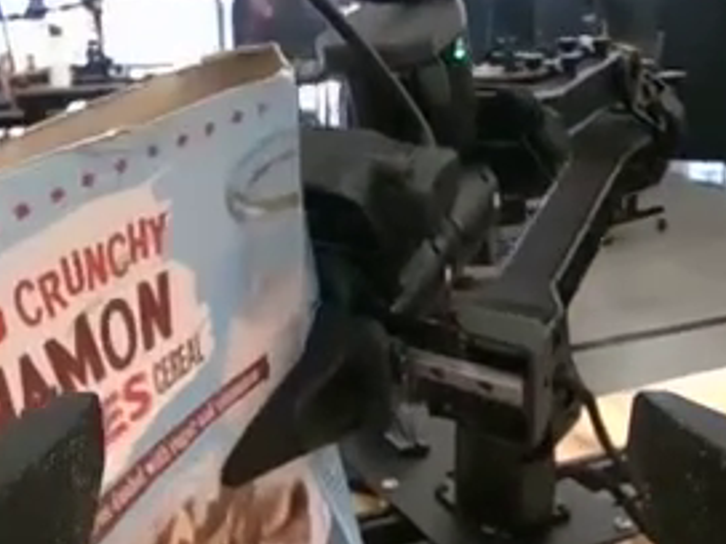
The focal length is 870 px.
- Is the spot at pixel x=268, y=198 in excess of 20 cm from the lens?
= Yes
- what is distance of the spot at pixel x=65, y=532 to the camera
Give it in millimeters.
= 90
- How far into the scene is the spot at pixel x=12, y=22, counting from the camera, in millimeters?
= 4321
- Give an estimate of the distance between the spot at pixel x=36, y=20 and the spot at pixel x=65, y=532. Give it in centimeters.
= 479.6
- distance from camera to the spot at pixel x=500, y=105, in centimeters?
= 45.7
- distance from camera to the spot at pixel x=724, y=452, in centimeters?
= 9.1
